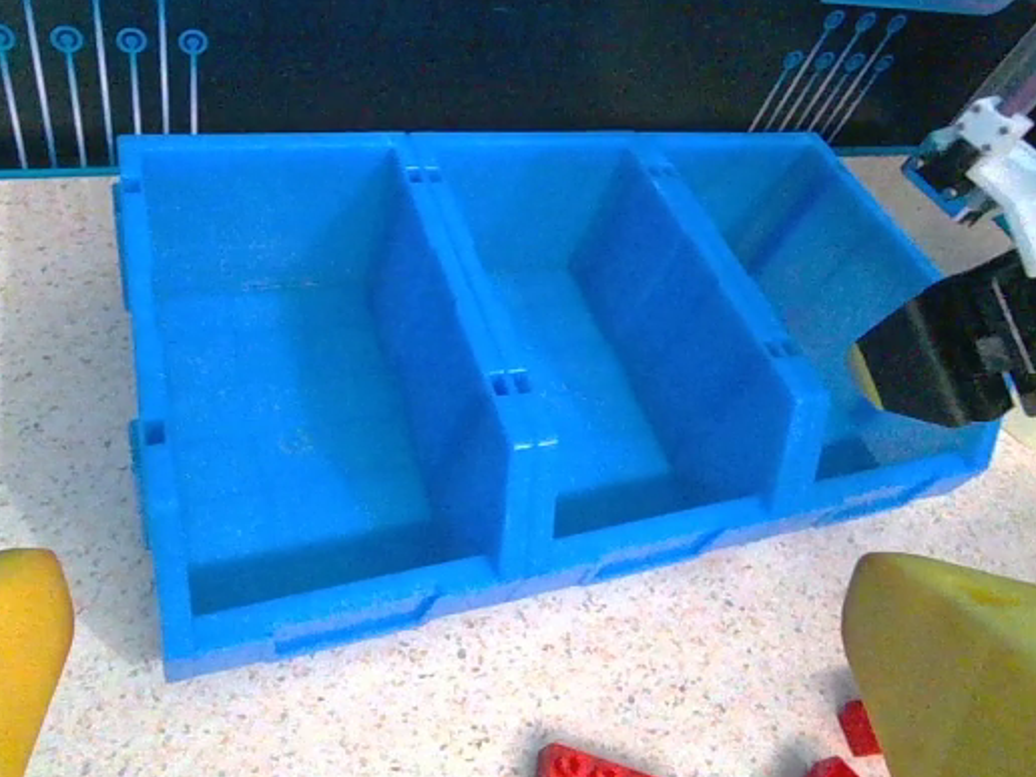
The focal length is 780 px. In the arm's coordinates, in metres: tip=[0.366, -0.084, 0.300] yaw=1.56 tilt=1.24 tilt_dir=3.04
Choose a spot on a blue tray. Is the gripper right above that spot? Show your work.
Blue tray: pixel (456, 370)
Where the gripper would land: below the image
Error right in the image ≈ 0.051 m
Error up in the image ≈ 0.193 m
Image right, in the arm's axes = (cos(yaw), sin(yaw)) = (cos(1.56), sin(1.56)) = (0.011, 1.000)
Image up, in the arm's axes = (-sin(yaw), cos(yaw)) = (-1.000, 0.011)
Move = error right · image right + error up · image up = 0.051 · (0.011, 1.000) + 0.193 · (-1.000, 0.011) = (-0.192, 0.053) m
New position = tip + move = (0.366, -0.084) + (-0.192, 0.053) = (0.174, -0.031) m
Distance to move = √((-0.192)² + 0.053²) = 0.199 m
Lined up (within 0.02 m)? 0.199 ≥ 0.02, so no
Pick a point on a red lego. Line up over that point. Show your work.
Red lego: pixel (850, 719)
Where the gripper would land: below the image
Error right in the image ≈ 0.275 m
Error up in the image ≈ 0.078 m
Image right, in the arm's axes = (cos(yaw), sin(yaw)) = (cos(1.56), sin(1.56)) = (0.011, 1.000)
Image up, in the arm's axes = (-sin(yaw), cos(yaw)) = (-1.000, 0.011)
Move = error right · image right + error up · image up = 0.275 · (0.011, 1.000) + 0.078 · (-1.000, 0.011) = (-0.075, 0.276) m
New position = tip + move = (0.366, -0.084) + (-0.075, 0.276) = (0.291, 0.192) m
Distance to move = √((-0.075)² + 0.276²) = 0.286 m
Lined up to begin with (within 0.02 m)? 0.286 ≥ 0.02, so no
